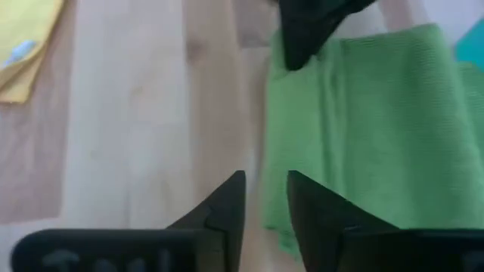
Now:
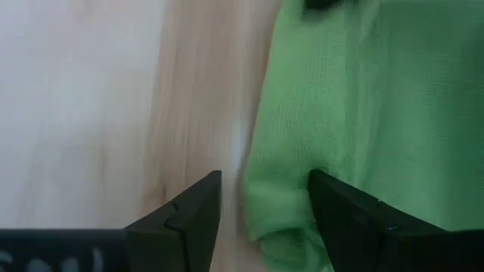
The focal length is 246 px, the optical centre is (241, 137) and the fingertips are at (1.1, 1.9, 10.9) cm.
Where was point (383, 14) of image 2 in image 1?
[339, 65]
